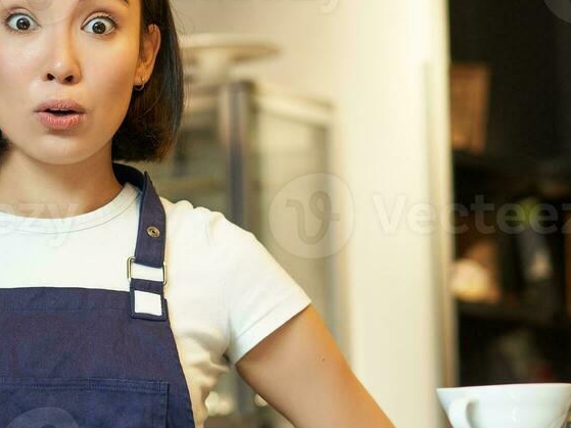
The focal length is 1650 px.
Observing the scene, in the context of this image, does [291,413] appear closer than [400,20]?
Yes

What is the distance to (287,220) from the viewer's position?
4204mm

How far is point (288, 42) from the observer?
4379mm

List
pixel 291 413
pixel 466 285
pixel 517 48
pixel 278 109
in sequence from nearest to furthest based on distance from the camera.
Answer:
pixel 291 413 < pixel 278 109 < pixel 466 285 < pixel 517 48

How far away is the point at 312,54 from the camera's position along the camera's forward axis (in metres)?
4.34

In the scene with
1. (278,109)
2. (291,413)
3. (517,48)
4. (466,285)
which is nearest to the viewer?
(291,413)

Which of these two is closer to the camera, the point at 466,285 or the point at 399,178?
the point at 399,178

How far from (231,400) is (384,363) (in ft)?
1.32

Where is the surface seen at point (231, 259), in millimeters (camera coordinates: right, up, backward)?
(-54, -46, -1647)

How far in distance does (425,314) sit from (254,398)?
482 millimetres

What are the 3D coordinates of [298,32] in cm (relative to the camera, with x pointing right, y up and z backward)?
(3, 48, -437)

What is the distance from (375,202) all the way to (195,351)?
2.61 m

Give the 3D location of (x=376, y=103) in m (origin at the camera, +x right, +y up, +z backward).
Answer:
(0.23, 0.28, -4.24)

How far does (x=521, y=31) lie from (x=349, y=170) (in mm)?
2119

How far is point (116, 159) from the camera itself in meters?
1.78

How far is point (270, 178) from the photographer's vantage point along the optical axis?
13.7 ft

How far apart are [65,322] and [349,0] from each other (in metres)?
2.85

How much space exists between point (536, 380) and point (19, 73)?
13.8ft

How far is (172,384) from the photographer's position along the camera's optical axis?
157 cm

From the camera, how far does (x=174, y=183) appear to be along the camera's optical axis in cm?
418

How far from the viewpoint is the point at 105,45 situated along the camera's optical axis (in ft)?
5.19

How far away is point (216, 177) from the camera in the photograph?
13.5ft

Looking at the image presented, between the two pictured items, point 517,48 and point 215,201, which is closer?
point 215,201
